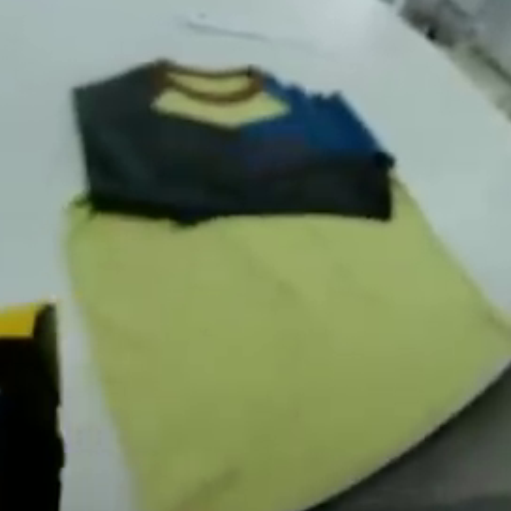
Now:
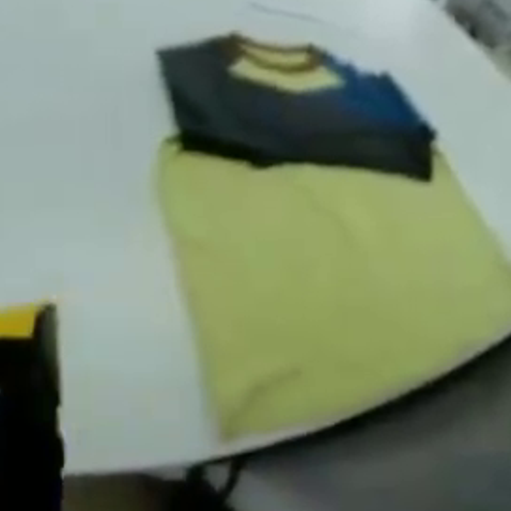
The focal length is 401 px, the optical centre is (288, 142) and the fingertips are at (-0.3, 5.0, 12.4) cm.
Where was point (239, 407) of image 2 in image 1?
[176, 506]
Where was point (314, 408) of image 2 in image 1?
[264, 502]
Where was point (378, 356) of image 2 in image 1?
[337, 437]
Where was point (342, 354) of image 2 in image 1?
[294, 439]
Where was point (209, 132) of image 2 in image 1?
[125, 188]
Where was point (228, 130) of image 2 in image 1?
[148, 184]
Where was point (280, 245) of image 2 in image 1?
[212, 320]
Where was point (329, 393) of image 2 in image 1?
[282, 483]
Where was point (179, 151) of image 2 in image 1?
[90, 214]
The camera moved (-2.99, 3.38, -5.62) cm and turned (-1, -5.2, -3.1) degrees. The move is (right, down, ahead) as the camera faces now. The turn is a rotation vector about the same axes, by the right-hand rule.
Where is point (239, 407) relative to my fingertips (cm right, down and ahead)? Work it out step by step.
Same point in image 1: (176, 506)
Lens distortion: too large to triangulate
Depth by eye: about 20.8 cm
Right of the camera: about -3.1 cm
Down from the camera: about 16.5 cm
From the fingertips = (right, down, depth) - fingertips = (-3.1, 16.5, 20.8) - (-0.3, 5.0, 12.4) = (-2.8, 11.5, 8.4) cm
Between the fingers? no
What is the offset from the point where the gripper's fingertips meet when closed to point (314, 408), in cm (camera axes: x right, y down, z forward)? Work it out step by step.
Same point in image 1: (264, 502)
Lens distortion: too large to triangulate
Depth by eye: about 22.5 cm
Right of the camera: about 1.7 cm
Down from the camera: about 17.9 cm
From the fingertips = (right, down, depth) - fingertips = (1.7, 17.9, 22.5) - (-0.3, 5.0, 12.4) = (2.0, 12.9, 10.1) cm
Between the fingers? no
